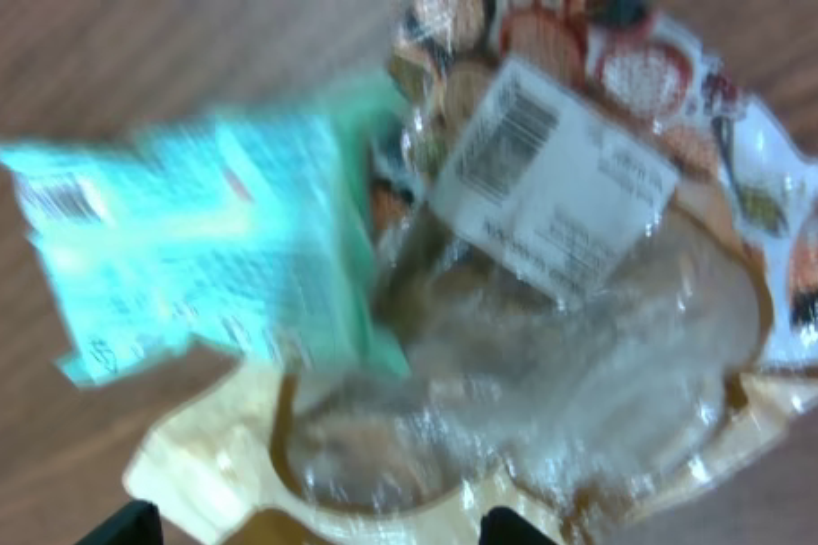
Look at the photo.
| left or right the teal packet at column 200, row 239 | left |
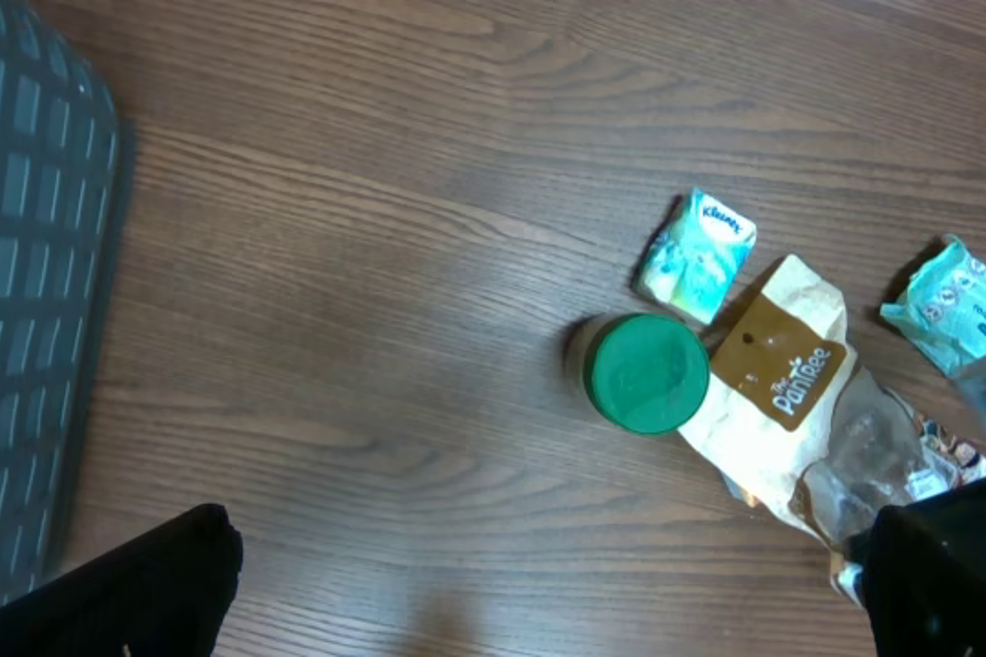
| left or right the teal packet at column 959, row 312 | right |
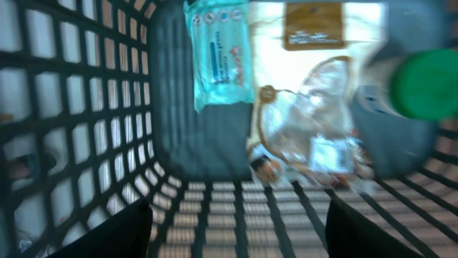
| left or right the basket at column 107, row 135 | left |
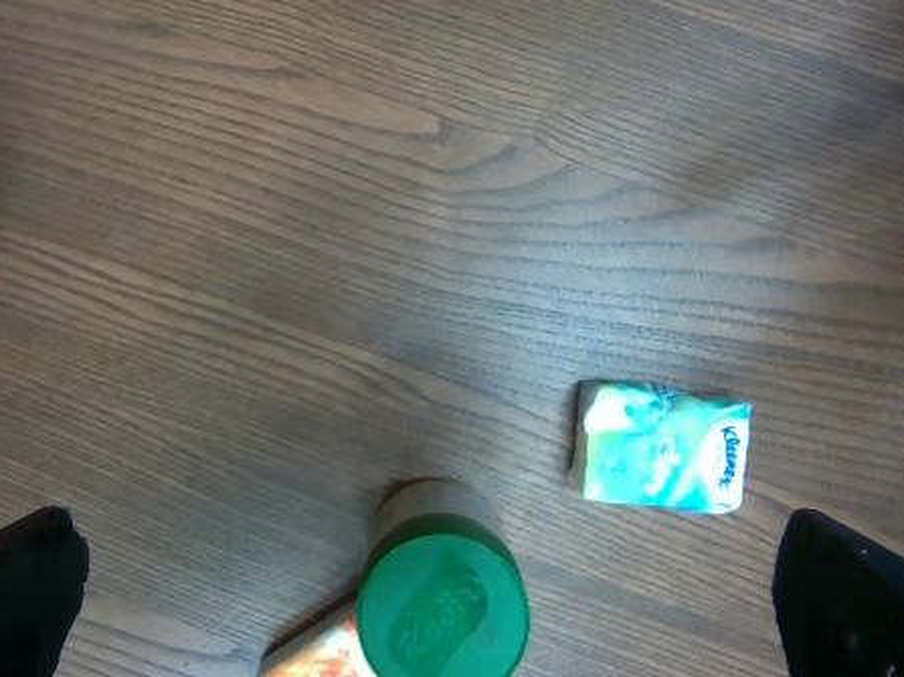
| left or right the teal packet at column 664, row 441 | right |
